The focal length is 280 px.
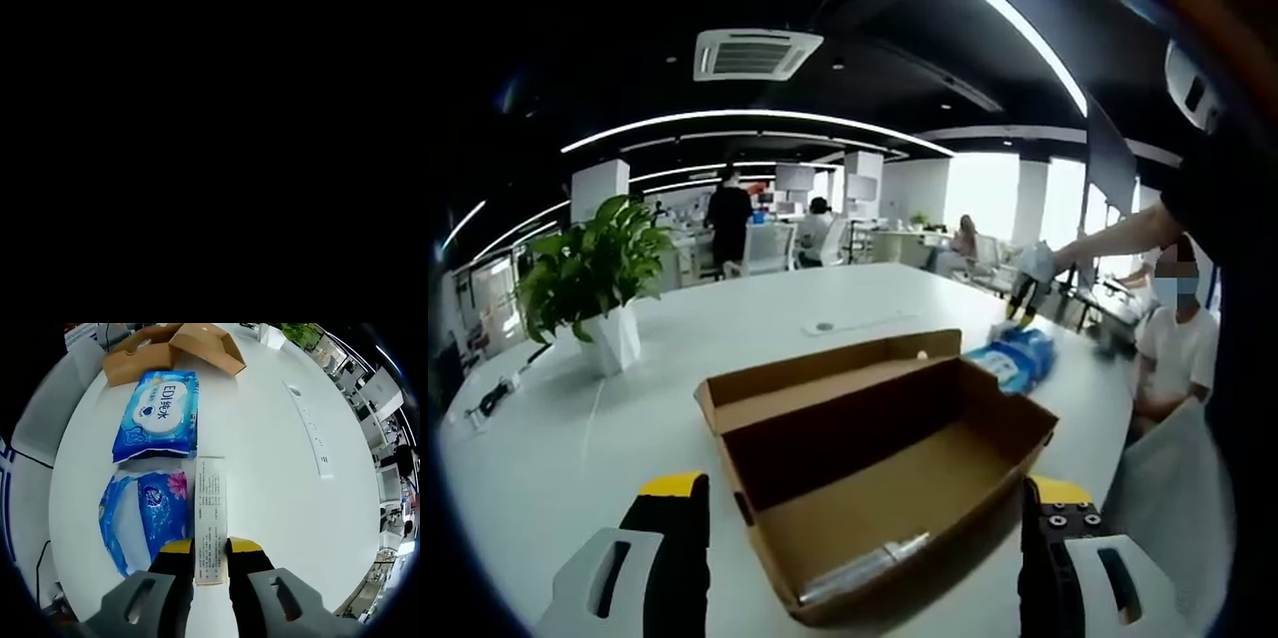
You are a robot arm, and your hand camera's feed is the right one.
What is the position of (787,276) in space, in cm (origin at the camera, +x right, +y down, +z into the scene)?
(-30.6, -28.0, 101.8)

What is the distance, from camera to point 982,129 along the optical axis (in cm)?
292.2

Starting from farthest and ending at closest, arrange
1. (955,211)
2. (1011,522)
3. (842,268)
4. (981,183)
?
(955,211) → (981,183) → (842,268) → (1011,522)

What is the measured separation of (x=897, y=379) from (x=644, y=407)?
15.04 inches

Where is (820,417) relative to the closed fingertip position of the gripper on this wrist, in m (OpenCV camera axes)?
(-0.041, 0.013, 0.131)

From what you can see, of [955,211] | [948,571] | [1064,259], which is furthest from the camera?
[955,211]

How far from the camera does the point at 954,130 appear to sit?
10.725 feet

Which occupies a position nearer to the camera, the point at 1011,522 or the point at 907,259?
the point at 1011,522

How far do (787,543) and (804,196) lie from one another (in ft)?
11.698

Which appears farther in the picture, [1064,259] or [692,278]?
[692,278]

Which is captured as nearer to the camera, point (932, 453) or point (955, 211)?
point (932, 453)

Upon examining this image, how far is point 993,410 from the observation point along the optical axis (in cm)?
31.6

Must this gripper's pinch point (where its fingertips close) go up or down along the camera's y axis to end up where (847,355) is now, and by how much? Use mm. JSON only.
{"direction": "up", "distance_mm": 41}

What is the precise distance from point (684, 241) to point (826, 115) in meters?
2.986

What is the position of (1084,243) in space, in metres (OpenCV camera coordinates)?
(0.461, -0.224, 0.434)

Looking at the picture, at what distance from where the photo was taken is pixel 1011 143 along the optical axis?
3.267m

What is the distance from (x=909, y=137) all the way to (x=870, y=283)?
428.9cm

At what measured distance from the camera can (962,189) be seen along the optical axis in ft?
14.291

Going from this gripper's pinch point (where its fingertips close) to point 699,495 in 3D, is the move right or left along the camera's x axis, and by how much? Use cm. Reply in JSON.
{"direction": "left", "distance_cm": 6.0}

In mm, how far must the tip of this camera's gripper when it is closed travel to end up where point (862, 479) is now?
177

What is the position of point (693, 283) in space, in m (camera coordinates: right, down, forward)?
(-1.952, -0.735, 2.653)

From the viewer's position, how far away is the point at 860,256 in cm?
452.4

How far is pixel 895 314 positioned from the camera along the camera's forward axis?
72.0 cm

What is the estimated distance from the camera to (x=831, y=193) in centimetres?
551.0

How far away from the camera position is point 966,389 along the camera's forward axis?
345mm

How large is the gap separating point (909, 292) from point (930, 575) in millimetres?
812

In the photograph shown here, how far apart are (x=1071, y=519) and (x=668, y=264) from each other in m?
3.240
